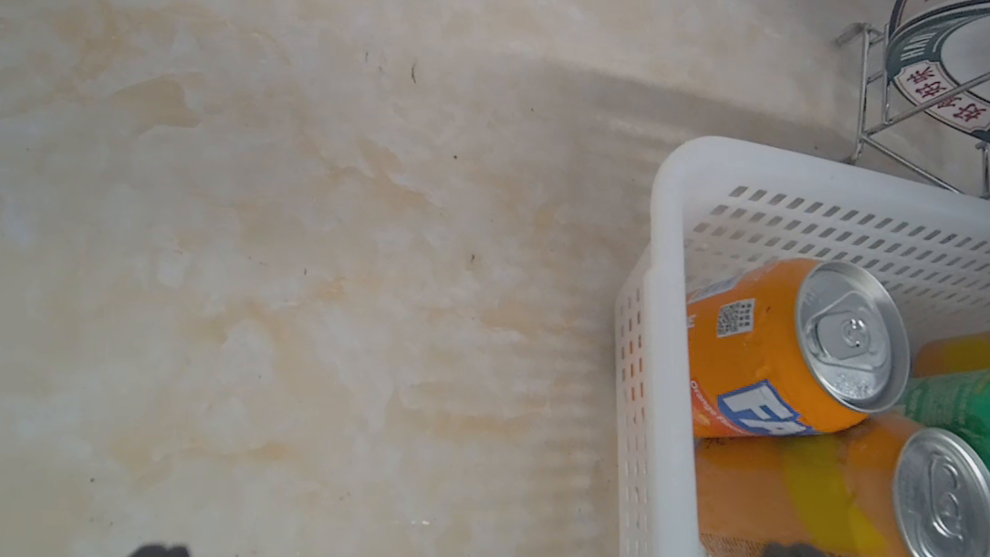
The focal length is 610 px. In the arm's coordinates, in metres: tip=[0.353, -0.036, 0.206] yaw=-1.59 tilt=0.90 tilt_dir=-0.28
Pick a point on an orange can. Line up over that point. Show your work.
Orange can: pixel (797, 347)
Where the gripper would land: (316, 503)
Offset right in the picture ≈ 0.153 m
Offset up in the picture ≈ 0.050 m
Picture right, in the arm's axes = (cos(yaw), sin(yaw)) = (cos(-1.59), sin(-1.59)) = (-0.019, -1.000)
Picture up, in the arm's axes = (-sin(yaw), cos(yaw)) = (1.000, -0.019)
Move = offset right · picture right + offset up · picture up = 0.153 · (-0.019, -1.000) + 0.050 · (1.000, -0.019) = (0.047, -0.154) m
New position = tip + move = (0.353, -0.036) + (0.047, -0.154) = (0.400, -0.190) m
Length of the move = √(0.047² + (-0.154)²) = 0.161 m
Already lined up (within 0.02 m)? 0.161 ≥ 0.02, so no
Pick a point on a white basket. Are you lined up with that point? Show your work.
White basket: pixel (974, 263)
Where the gripper would land: (316, 503)
Offset right in the picture ≈ 0.327 m
Offset up in the picture ≈ 0.106 m
Picture right, in the arm's axes = (cos(yaw), sin(yaw)) = (cos(-1.59), sin(-1.59)) = (-0.019, -1.000)
Picture up, in the arm's axes = (-sin(yaw), cos(yaw)) = (1.000, -0.019)
Move = offset right · picture right + offset up · picture up = 0.327 · (-0.019, -1.000) + 0.106 · (1.000, -0.019) = (0.100, -0.329) m
New position = tip + move = (0.353, -0.036) + (0.100, -0.329) = (0.453, -0.365) m
Length of the move = √(0.100² + (-0.329)²) = 0.344 m
Lined up (within 0.02 m)? 0.344 ≥ 0.02, so no
